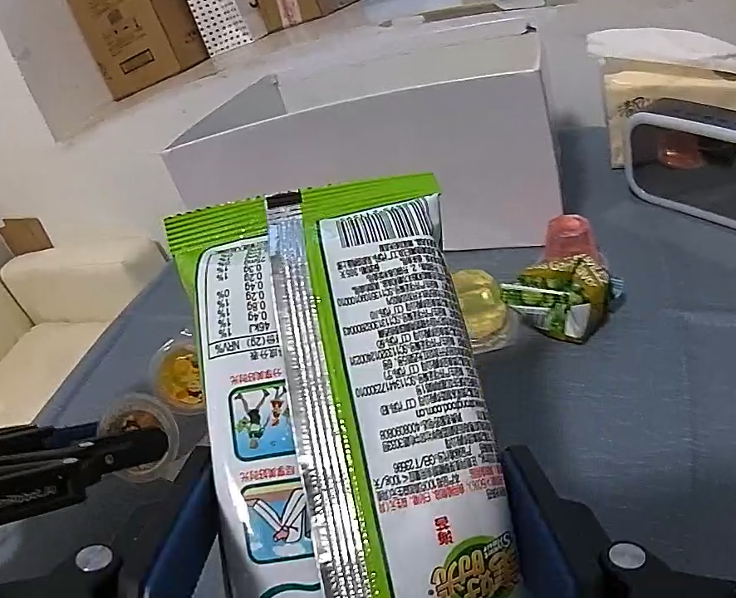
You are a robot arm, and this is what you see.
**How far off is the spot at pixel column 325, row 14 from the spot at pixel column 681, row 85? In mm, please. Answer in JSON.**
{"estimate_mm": 736}

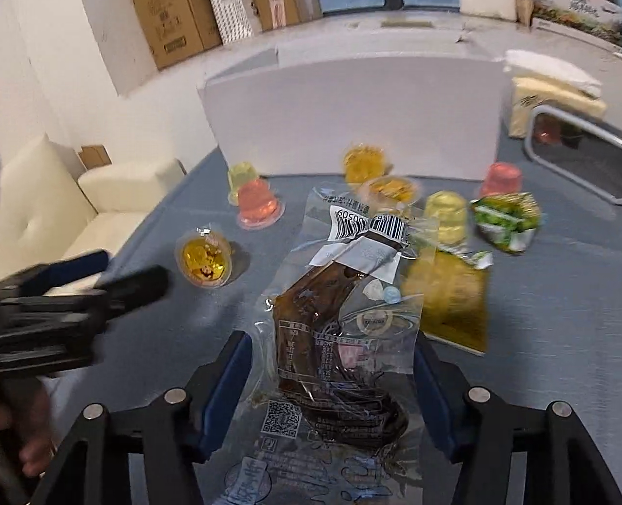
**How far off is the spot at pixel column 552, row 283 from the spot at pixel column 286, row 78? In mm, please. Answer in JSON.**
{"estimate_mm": 263}

